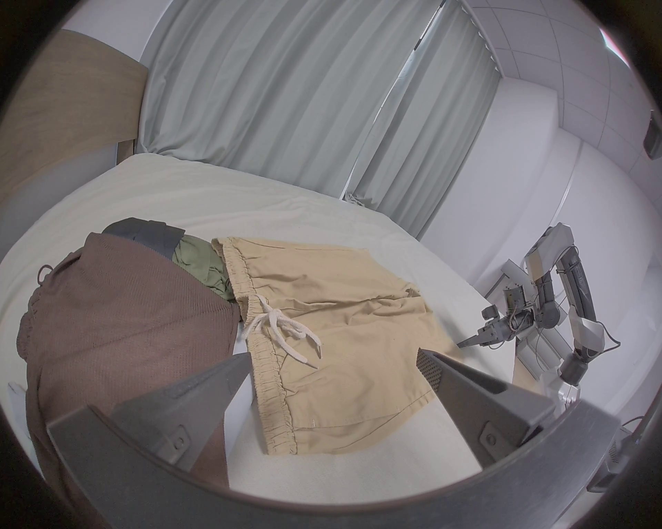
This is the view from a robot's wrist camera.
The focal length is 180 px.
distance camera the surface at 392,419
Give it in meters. Approximately 0.182 m
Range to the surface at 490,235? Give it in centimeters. Approximately 160.4 cm
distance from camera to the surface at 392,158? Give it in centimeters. Approximately 130.5 cm
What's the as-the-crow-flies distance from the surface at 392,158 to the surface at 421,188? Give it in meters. Approximately 0.594 m
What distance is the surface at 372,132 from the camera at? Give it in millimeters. Approximately 1116 mm
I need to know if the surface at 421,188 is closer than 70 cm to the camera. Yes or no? No
